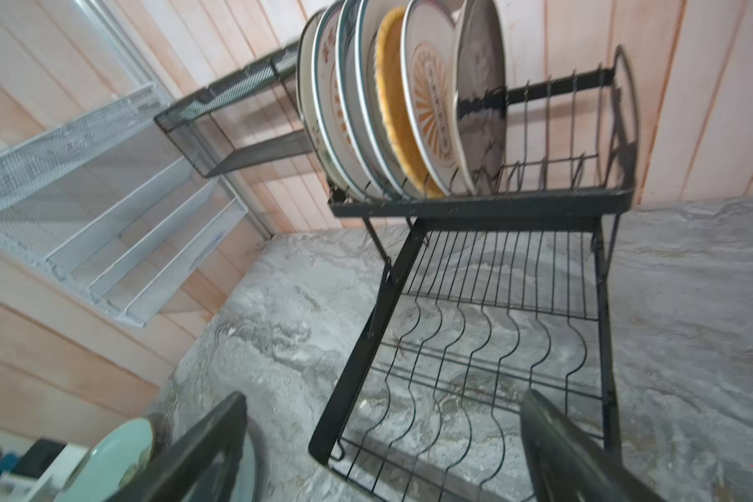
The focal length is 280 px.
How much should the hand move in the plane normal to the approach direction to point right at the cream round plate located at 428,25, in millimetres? Right by 48 mm; up by 143 mm
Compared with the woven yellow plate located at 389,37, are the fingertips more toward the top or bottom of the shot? Bottom
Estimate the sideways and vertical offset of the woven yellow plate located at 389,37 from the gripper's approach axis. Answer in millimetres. Right by 10 mm; up by 129 mm
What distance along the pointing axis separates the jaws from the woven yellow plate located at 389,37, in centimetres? 22.9 cm
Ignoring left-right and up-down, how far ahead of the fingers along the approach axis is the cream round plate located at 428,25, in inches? 10.3 in
